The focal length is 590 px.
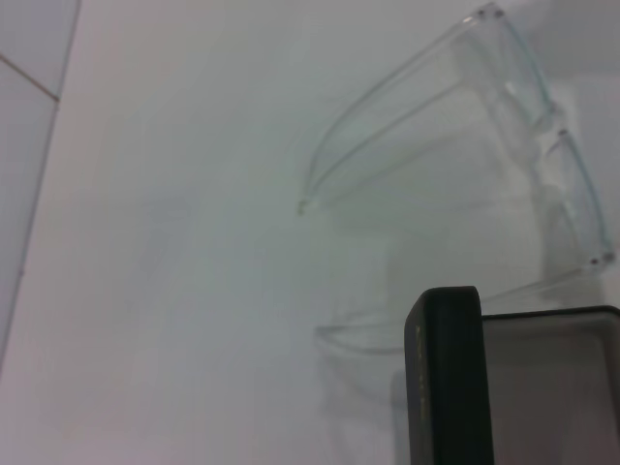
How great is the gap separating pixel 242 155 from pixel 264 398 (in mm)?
151

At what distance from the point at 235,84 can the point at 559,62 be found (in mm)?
198

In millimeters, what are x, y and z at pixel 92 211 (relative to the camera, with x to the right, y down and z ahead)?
(-141, -16, 396)

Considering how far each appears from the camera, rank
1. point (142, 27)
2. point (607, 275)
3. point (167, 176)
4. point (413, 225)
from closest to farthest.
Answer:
point (607, 275), point (413, 225), point (167, 176), point (142, 27)

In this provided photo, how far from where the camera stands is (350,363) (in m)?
0.289

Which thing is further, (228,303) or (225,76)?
(225,76)

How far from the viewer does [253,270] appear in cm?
33.4

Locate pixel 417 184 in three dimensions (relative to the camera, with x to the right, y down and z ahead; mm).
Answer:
(60, -27, 314)

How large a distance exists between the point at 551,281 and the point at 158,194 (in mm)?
240

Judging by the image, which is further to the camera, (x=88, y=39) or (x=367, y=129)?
(x=88, y=39)

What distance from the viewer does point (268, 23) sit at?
406 millimetres

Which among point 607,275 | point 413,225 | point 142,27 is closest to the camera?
point 607,275

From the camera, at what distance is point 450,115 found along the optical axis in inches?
12.73

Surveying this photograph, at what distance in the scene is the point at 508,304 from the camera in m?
0.273

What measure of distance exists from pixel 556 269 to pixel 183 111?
25.7 centimetres

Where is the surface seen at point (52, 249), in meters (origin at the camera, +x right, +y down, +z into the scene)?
(-0.167, 0.009, 0.396)

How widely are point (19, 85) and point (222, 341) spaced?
0.753ft

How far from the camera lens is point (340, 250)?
0.316 m

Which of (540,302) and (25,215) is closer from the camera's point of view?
(540,302)

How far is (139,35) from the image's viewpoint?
448 millimetres

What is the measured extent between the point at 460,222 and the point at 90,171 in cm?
25.6

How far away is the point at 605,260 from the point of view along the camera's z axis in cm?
26.4

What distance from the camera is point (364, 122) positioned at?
344 mm
